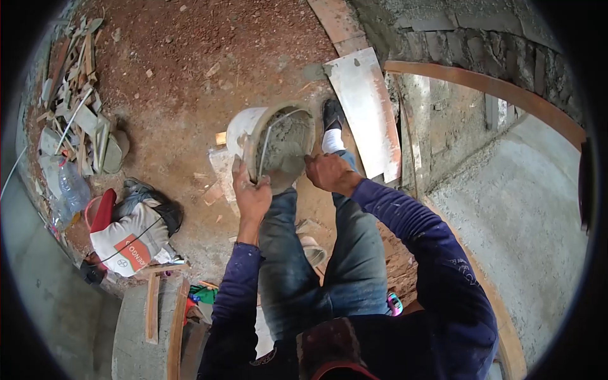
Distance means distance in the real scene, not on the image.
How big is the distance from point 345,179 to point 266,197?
0.180 meters

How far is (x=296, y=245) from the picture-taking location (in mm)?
616

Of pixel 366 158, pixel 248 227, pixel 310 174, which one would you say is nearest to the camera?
pixel 248 227

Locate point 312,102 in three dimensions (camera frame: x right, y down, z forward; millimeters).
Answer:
(44, -411, 849)

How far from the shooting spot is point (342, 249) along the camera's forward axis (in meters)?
0.547

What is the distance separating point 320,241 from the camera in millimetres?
1340

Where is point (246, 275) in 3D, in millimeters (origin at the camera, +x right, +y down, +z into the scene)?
(-109, 165, 335)

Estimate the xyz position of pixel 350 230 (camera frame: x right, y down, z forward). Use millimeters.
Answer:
(139, 119, 558)

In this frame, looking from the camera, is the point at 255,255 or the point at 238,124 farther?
the point at 238,124

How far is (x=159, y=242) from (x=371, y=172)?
130.1 centimetres

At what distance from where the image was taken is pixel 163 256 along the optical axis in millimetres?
1206

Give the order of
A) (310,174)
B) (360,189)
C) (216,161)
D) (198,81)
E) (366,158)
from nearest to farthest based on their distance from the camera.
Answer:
1. (360,189)
2. (310,174)
3. (198,81)
4. (216,161)
5. (366,158)

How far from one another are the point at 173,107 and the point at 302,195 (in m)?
0.882

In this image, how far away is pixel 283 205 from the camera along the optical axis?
0.771 metres

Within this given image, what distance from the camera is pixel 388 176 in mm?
1151

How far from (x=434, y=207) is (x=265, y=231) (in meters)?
1.005

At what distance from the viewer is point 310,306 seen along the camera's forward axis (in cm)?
45.3

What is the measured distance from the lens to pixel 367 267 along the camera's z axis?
0.484 metres

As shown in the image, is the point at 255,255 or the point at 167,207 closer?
the point at 255,255

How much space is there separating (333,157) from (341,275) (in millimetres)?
321

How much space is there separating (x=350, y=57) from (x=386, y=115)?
0.360 metres

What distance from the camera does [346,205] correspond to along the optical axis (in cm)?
61.9

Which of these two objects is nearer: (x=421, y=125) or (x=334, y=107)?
(x=334, y=107)
